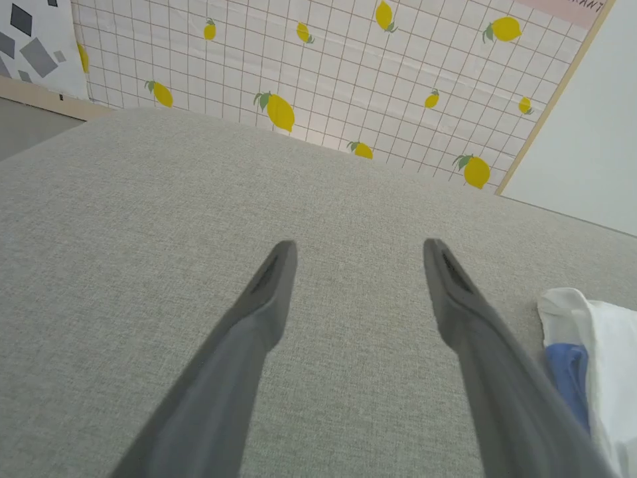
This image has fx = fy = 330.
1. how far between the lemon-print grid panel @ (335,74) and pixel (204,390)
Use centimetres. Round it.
89 cm.
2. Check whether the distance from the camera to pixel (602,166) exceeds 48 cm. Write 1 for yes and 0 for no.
1
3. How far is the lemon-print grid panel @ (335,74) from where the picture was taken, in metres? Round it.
0.82 m.
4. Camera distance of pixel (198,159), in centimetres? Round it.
34 cm.
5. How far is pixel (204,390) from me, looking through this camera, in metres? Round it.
0.07 m.
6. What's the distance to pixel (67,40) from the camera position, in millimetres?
901 mm.
